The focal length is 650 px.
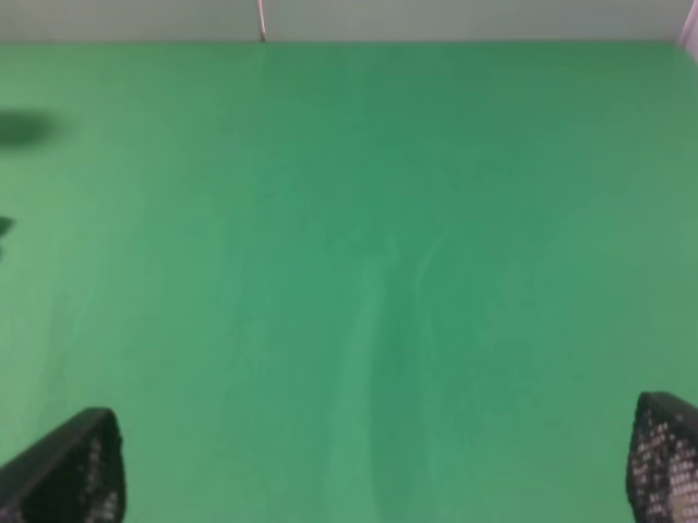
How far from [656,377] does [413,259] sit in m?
0.17

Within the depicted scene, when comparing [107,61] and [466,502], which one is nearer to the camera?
[466,502]

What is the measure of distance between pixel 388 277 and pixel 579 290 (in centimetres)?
13.0

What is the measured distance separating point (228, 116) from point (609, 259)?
0.33m

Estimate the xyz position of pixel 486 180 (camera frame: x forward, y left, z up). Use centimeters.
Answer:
(52.5, -11.2, 6.8)

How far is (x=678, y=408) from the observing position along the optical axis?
0.10 m

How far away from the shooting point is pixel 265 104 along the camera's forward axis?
0.59 meters

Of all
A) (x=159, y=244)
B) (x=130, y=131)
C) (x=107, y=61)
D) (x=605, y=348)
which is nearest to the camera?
(x=605, y=348)

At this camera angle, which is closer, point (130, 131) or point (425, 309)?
point (425, 309)

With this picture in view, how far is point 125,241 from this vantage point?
0.47 m

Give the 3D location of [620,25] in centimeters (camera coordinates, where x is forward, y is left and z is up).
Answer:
(65.9, -27.1, 23.8)

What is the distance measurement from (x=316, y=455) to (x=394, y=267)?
149mm

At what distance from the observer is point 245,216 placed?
0.49m

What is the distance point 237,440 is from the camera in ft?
1.22

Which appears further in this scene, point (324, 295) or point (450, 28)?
point (450, 28)

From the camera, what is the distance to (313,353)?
1.351ft

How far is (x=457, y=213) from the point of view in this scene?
0.50 meters

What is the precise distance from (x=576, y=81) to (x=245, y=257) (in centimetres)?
36.5

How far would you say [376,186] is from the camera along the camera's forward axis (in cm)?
51.8

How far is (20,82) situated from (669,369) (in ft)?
1.90

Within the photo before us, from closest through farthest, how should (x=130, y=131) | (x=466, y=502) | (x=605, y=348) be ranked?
(x=466, y=502) → (x=605, y=348) → (x=130, y=131)

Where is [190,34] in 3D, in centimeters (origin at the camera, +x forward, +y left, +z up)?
(64.9, 15.3, 22.7)

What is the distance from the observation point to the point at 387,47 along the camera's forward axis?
0.65 m
